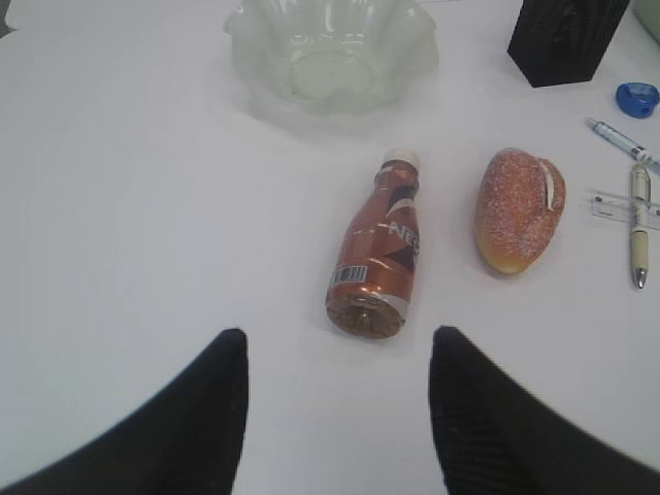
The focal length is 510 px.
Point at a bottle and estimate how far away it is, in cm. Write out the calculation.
Position in the image: (376, 261)
Endpoints: (344, 236), (418, 253)
Size in the image = √((418 - 344)² + (253 - 236)²) = 76 px
Real size ≈ 5.4 cm
Depth = focal length · real size / size in the image = 510 · 5.4 / 76 = 36.2 cm
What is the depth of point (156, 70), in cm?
55.9
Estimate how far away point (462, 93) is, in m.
0.549
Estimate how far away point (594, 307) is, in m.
0.392
